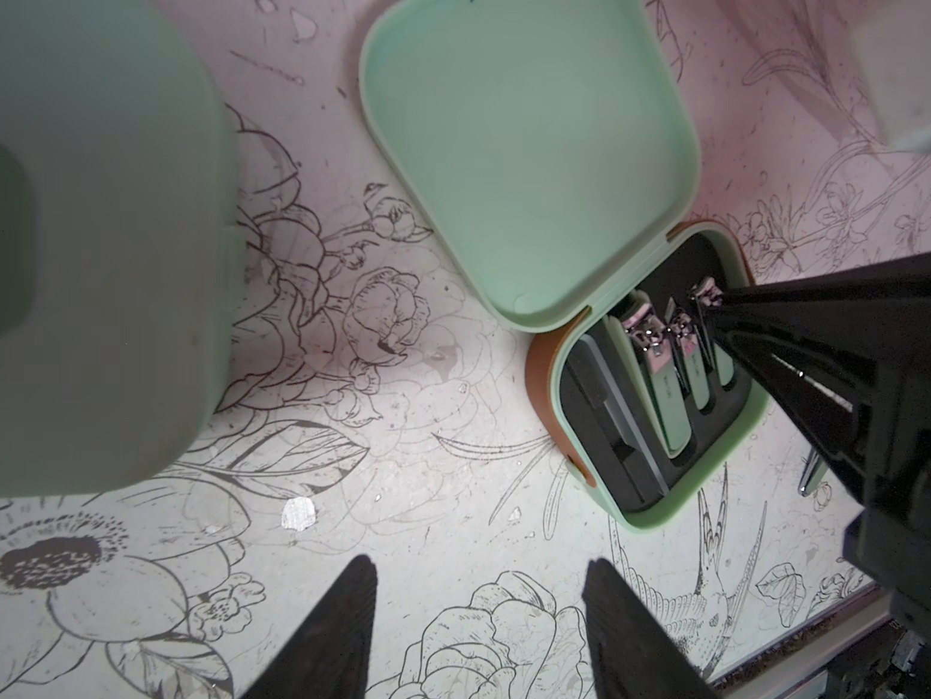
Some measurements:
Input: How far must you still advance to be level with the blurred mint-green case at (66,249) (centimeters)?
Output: Approx. 2.3 cm.
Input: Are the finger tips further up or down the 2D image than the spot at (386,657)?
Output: Up.
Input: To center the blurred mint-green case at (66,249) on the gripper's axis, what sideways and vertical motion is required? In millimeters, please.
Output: Left 89 mm, up 68 mm.
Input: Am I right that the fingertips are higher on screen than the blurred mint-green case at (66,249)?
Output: No.
